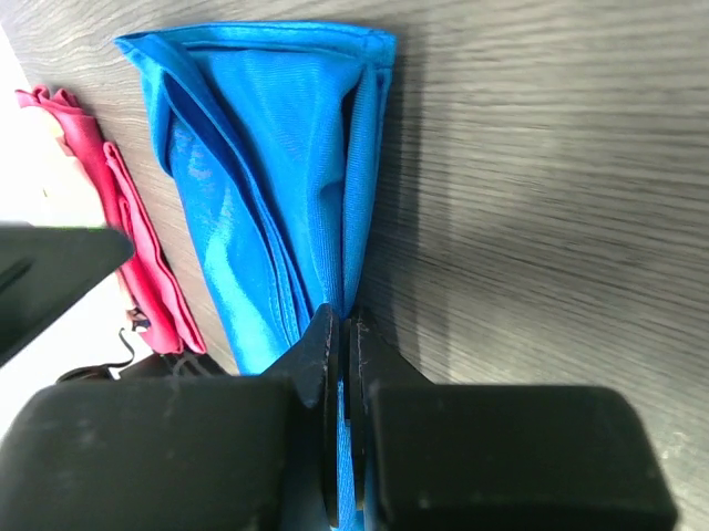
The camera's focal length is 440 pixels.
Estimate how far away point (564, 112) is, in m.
0.088
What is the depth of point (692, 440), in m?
0.096
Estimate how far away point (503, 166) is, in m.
0.103
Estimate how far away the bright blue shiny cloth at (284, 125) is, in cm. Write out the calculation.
True size ≈ 10.2 cm
Edge pixels: (249, 23), (350, 311)
Size in pixels = √((350 − 249)² + (311 − 23)²) = 305 px
Distance from the camera = focal length × true size ÷ size in pixels = 440 × 10.2 ÷ 305 = 14.7 cm
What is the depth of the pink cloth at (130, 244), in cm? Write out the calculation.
True size ≈ 27.2 cm
Edge pixels: (52, 96), (184, 345)
Size in pixels = √((184 − 52)² + (345 − 96)²) = 282 px
Distance from the camera = focal length × true size ÷ size in pixels = 440 × 27.2 ÷ 282 = 42.4 cm
